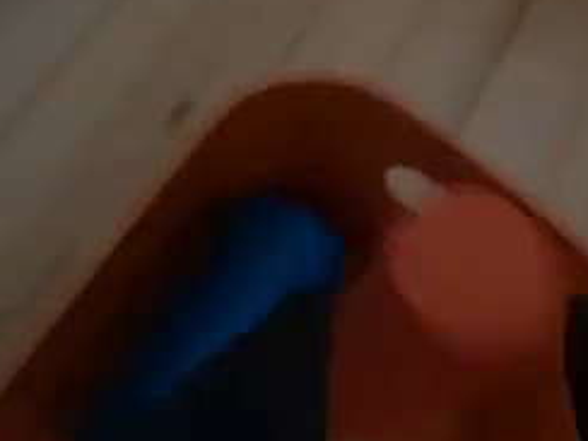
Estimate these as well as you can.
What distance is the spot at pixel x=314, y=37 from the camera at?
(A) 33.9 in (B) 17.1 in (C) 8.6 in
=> C
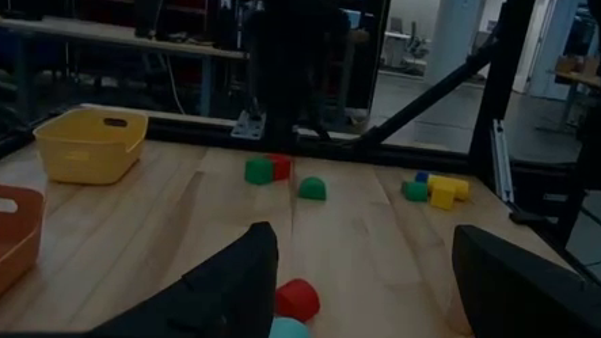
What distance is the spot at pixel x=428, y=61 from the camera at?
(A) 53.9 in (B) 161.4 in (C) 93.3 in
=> B
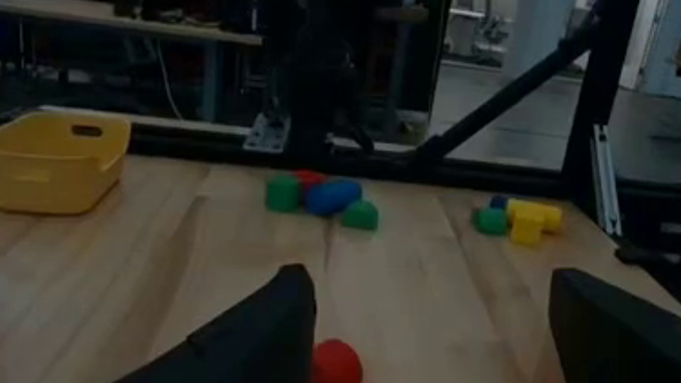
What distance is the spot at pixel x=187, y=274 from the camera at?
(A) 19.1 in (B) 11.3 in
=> A
